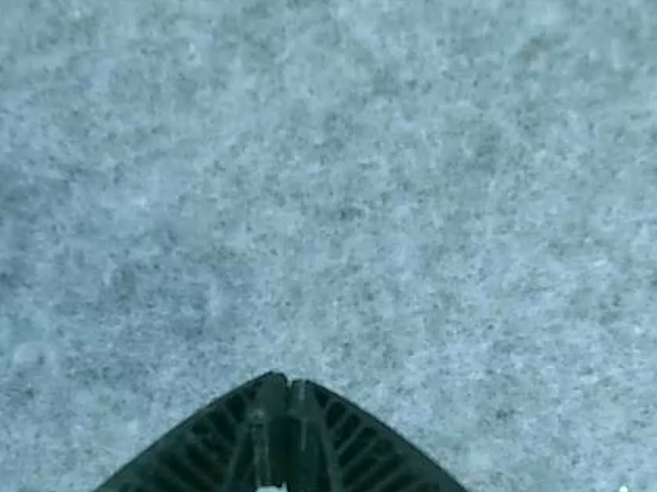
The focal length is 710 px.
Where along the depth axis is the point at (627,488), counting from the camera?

15.2 cm

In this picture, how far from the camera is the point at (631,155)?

14.1 cm

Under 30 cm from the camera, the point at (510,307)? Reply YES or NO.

YES

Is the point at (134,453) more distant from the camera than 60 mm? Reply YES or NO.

YES

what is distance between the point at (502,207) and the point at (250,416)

6.7 cm

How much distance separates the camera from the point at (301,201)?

14.4 cm

